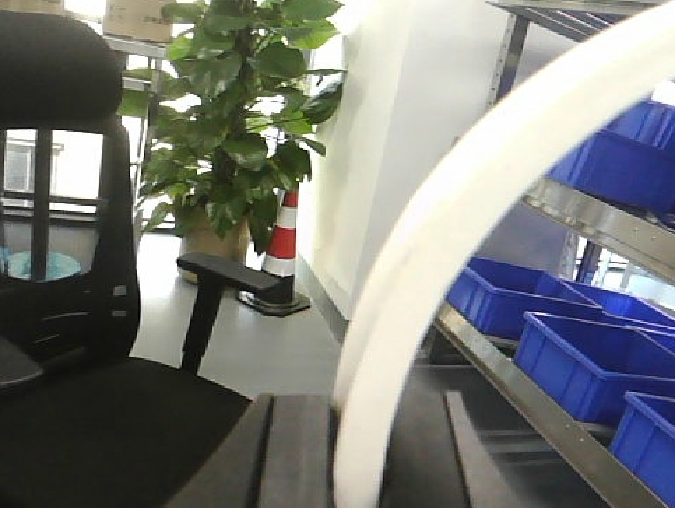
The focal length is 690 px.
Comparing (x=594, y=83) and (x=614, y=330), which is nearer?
(x=594, y=83)

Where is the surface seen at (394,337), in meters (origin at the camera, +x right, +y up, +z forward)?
(0.007, -0.011, 0.087)

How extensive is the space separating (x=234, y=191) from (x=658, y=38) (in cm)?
244.7

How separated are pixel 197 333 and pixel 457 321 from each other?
938 millimetres

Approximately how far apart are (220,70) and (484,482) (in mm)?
2325

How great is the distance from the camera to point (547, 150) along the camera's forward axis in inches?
3.29

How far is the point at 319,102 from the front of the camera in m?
2.64

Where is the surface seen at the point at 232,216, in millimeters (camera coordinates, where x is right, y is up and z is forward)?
(-377, 135, 2484)

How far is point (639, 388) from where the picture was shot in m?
1.68

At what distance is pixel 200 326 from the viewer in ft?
4.79

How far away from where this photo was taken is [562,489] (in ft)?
6.52

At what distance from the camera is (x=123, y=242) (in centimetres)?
144.7

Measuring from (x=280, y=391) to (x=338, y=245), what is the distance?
2.033 feet

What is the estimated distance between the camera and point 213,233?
2.63m

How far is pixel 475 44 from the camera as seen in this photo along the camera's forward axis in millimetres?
2196

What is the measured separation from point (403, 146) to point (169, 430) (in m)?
1.30

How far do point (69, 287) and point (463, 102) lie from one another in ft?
4.56

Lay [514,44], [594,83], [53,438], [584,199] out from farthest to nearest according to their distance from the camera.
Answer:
[514,44], [584,199], [53,438], [594,83]

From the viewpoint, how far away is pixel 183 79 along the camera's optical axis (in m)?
2.38

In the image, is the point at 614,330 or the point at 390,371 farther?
the point at 614,330

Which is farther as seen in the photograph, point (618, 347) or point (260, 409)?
point (618, 347)

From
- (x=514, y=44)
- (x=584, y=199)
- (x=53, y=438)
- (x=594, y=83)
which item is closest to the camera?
(x=594, y=83)

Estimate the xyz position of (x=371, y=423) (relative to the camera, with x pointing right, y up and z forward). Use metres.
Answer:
(0.004, -0.021, 0.087)
